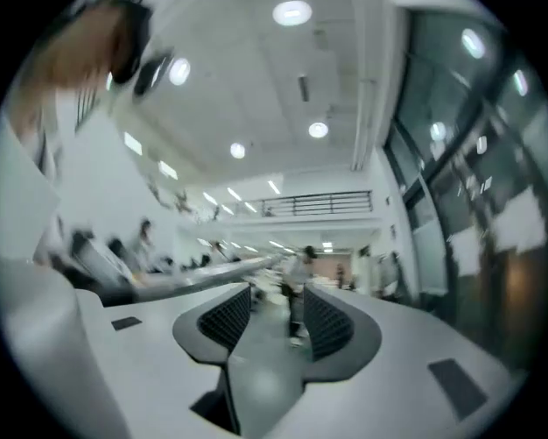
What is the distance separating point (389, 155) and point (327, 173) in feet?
7.631

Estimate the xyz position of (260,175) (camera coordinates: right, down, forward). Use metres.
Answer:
(-0.622, -2.005, 5.858)

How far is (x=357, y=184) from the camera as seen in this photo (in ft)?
13.621

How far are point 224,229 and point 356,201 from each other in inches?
207.66

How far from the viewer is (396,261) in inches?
80.66

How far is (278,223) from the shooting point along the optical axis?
15.039 feet

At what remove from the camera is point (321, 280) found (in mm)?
6188

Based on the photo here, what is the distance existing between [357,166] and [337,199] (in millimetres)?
1550

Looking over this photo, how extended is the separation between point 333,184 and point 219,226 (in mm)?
5043

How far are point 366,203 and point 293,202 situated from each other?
2548 mm

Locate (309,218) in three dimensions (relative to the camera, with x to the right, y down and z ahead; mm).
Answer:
(1136, -27, 4139)

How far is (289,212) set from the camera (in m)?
4.855

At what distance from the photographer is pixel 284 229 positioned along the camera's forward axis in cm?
445.2

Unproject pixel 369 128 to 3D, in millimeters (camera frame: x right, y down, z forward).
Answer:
(2658, -2544, 2745)

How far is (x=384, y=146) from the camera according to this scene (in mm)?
2886

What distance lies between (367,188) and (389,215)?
1.633 meters

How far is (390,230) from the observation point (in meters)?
2.607

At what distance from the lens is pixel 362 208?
3.819 meters
